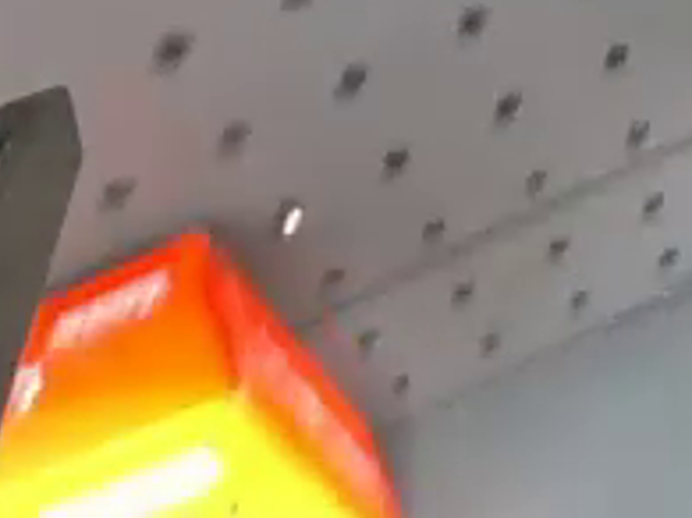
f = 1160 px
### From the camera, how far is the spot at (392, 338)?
~11.2 inches

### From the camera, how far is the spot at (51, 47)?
~7.9 inches

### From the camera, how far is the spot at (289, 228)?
~9.8 inches

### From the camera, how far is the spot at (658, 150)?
~10.3 inches

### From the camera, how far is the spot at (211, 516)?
~9.5 inches

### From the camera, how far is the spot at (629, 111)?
~9.8 inches

